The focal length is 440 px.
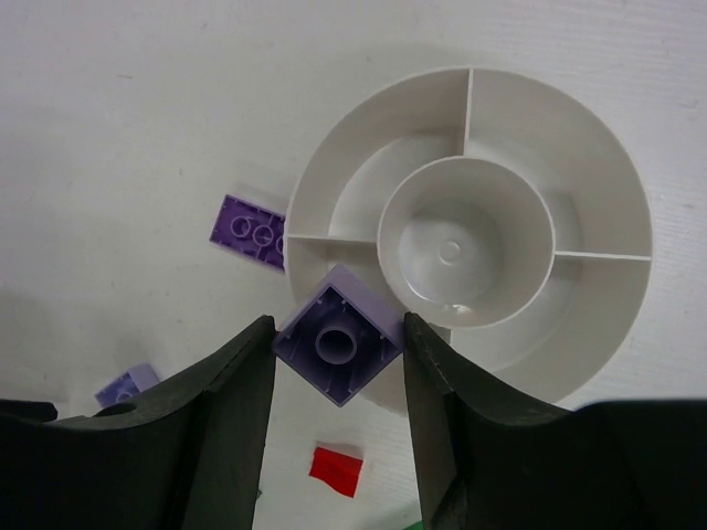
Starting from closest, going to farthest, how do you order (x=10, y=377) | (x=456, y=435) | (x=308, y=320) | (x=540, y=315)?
(x=456, y=435)
(x=308, y=320)
(x=540, y=315)
(x=10, y=377)

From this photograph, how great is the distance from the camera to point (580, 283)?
0.23 m

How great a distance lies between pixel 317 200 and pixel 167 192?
0.471 ft

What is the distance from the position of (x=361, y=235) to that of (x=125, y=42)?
21.9cm

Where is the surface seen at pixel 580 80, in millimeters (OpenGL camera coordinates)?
(135, 113, -259)

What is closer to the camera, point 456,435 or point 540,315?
point 456,435

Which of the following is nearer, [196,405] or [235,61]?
[196,405]

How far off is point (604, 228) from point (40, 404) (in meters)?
0.36

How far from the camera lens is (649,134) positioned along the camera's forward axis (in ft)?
0.83

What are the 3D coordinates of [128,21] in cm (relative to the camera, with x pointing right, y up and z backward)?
(-16.1, 17.5, -30.5)

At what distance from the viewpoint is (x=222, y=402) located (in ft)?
0.28

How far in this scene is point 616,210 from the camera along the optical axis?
18.5cm

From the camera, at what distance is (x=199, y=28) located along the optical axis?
0.30 m

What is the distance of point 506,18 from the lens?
26.5 centimetres

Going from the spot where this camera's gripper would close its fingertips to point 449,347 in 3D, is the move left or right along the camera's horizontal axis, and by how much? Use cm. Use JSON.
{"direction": "right", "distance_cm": 2.9}

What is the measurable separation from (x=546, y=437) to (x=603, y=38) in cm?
29.3

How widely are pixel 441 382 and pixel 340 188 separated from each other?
20.0 cm

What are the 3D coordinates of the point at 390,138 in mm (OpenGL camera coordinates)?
(20, 77, -258)

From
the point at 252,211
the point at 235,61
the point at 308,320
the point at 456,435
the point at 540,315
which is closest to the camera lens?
the point at 456,435

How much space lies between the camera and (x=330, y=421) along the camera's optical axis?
283 mm

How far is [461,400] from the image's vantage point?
0.08 meters

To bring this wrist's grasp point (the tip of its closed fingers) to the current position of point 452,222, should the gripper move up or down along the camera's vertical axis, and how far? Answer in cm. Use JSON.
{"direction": "up", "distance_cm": 4.5}

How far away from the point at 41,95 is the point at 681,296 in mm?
448

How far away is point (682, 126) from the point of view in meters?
0.25

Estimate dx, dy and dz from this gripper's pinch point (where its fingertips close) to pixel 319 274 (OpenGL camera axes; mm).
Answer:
(-14, 16, -81)

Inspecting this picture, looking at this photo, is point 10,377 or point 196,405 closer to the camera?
point 196,405

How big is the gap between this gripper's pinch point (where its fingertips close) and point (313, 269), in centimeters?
7.3
